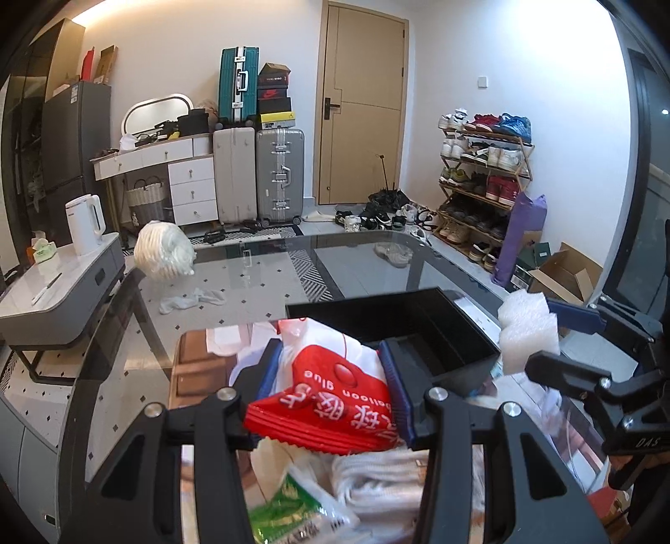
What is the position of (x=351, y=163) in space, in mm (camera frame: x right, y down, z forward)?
(179, -1127, 2351)

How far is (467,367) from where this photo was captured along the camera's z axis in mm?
181

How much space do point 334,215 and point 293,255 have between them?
66.22 inches

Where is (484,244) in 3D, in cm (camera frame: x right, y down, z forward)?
(103.2, -23.2, 153.9)

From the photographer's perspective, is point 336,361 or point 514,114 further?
point 514,114

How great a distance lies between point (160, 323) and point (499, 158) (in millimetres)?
1682

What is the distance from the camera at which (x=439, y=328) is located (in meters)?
0.28

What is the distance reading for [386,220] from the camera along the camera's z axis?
1917 millimetres

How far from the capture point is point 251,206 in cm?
179.4

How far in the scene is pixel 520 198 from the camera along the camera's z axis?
111.2 cm

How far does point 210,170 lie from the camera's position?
155.8 cm

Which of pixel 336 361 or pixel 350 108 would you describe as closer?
pixel 336 361

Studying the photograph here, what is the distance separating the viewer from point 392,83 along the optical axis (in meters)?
2.00

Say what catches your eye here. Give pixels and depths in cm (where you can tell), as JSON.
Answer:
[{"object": "open black box", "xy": [423, 331], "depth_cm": 30.5}, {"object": "green packet", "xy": [289, 511]}]

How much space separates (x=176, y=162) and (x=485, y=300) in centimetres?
192.6

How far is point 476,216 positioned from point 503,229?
244mm

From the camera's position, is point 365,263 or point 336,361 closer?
point 336,361

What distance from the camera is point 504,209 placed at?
48.85 inches
